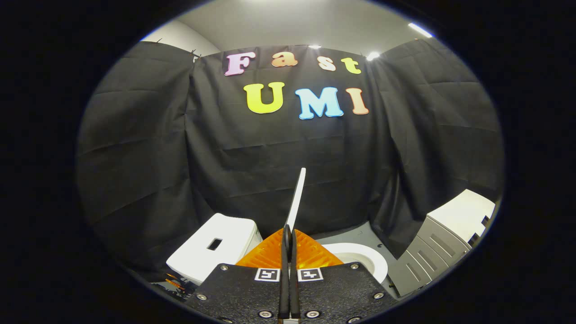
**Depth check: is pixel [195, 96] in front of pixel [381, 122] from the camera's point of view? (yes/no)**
Yes.

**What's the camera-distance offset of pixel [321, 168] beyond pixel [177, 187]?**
37.1 centimetres.

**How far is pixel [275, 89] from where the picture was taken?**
99.6 centimetres.

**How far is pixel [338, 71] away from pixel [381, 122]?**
68.3 centimetres.

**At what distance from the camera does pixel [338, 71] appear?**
105.2 centimetres.

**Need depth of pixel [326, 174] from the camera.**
114.3 centimetres.

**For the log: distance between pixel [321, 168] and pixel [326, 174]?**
6.7 centimetres.

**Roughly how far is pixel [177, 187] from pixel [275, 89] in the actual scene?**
108.8 centimetres.

